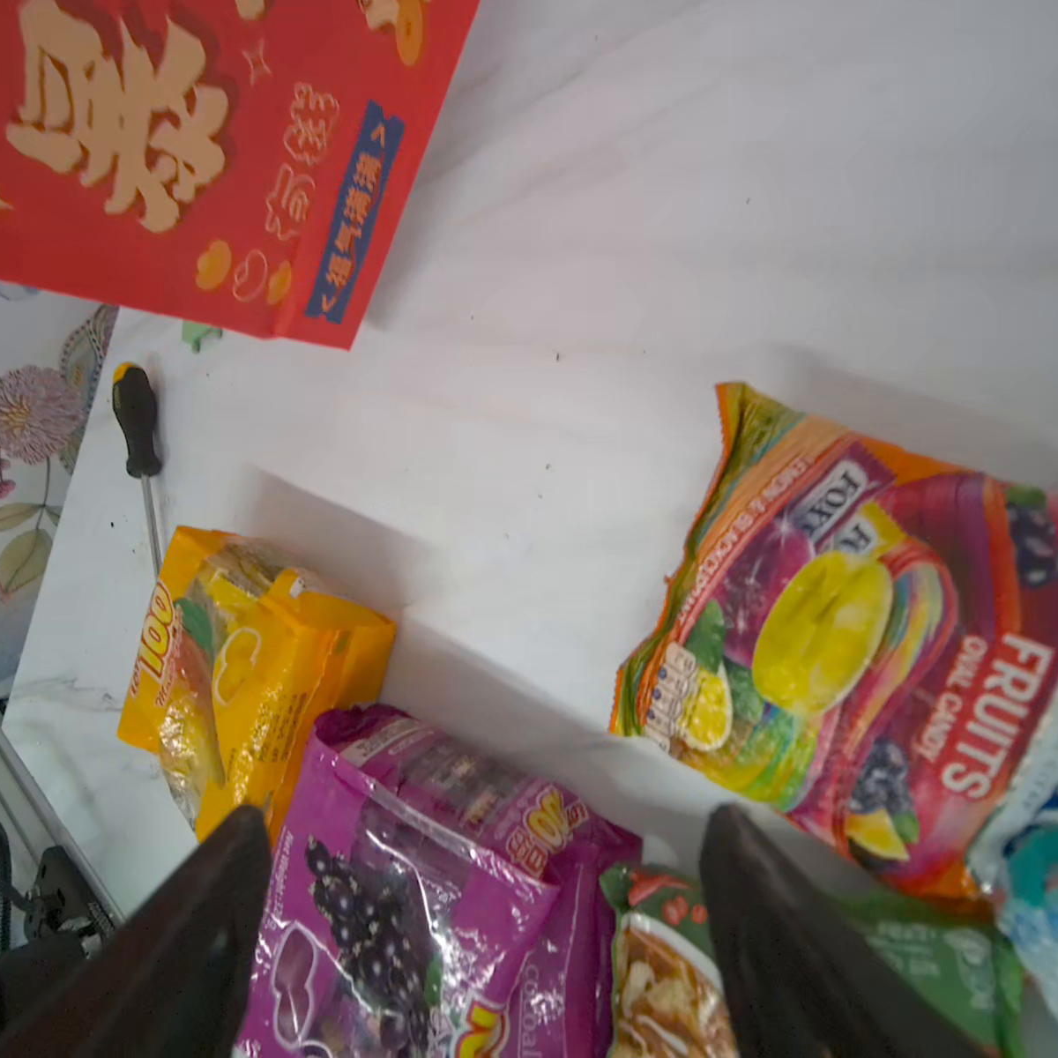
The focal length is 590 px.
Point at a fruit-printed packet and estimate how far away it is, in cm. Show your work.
Pixel: (940, 659)
Edge pixels: (926, 898), (1035, 488)
Span in the image = √((1035 - 926)² + (898 - 488)²) = 424 px
Physical span ≈ 11.8 cm
Depth = focal length × physical span / span in the image = 590 × 11.8 / 424 = 16.4 cm
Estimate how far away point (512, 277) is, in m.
0.318
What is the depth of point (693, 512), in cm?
24.8
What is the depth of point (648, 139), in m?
0.285
